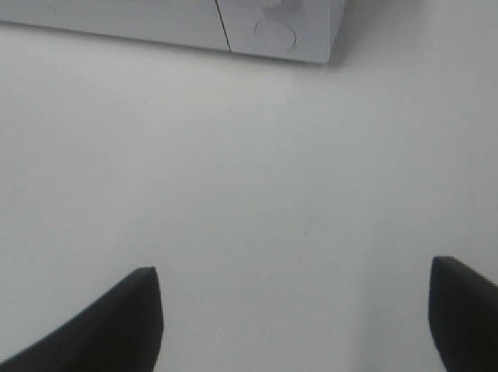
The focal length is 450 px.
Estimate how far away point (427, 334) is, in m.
0.316
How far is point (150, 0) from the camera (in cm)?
37.8
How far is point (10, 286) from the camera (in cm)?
35.2
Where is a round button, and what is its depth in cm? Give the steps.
Pixel: (276, 37)
Edges: (256, 35), (295, 35)
Size in the image = 295 - 256 = 39 px
True size ≈ 3.5 cm
Distance = focal length * true size / size in the image = 450 * 3.5 / 39 = 40.4 cm
